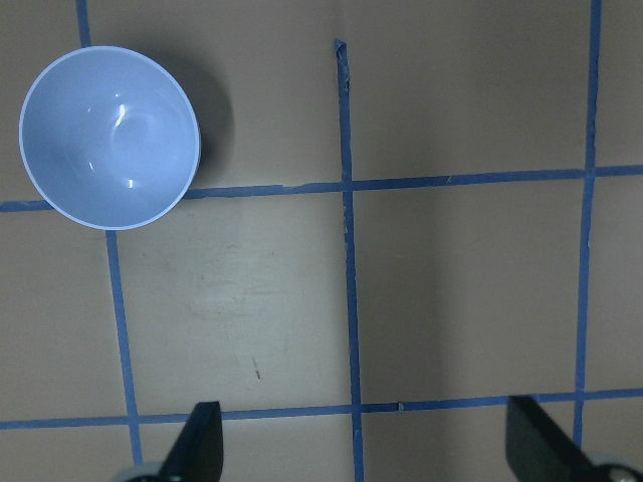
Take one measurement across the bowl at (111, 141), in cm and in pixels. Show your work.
True size ≈ 15.0 cm
Edge pixels: (109, 46), (109, 229)
Size in pixels = 229 - 46 = 183 px
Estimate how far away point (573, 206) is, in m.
0.468
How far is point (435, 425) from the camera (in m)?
0.507
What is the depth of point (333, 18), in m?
0.439
